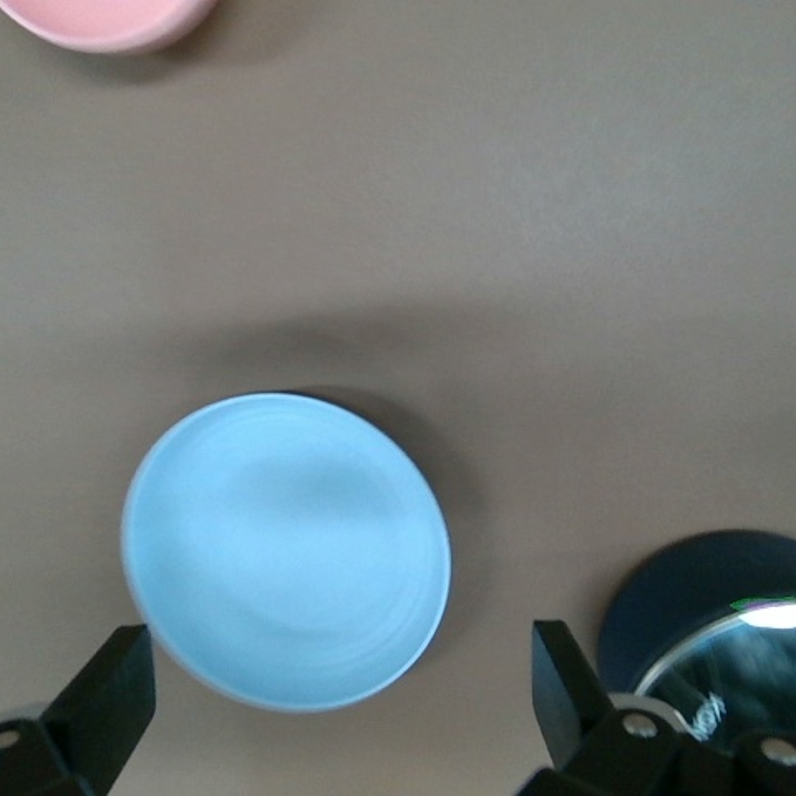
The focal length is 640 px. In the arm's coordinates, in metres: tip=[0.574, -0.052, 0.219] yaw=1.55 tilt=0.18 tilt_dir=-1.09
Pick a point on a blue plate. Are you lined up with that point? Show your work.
Blue plate: at (286, 553)
Spot straight below the gripper: (425, 424)
Offset right in the picture ≈ -0.087 m
Offset up in the picture ≈ -0.086 m
Picture right, in the arm's axes = (cos(yaw), sin(yaw)) = (cos(1.55), sin(1.55)) = (0.021, 1.000)
Picture up, in the arm's axes = (-sin(yaw), cos(yaw)) = (-1.000, 0.021)
Move = offset right × picture right + offset up × picture up = -0.087 × (0.021, 1.000) + (-0.086) × (-1.000, 0.021) = (0.084, -0.089) m
Goal = tip + move = (0.574, -0.052) + (0.084, -0.089) = (0.658, -0.141) m
Distance to move = √(0.084² + (-0.089)²) = 0.122 m
Lined up (within 0.02 m)? 0.122 ≥ 0.02, so no
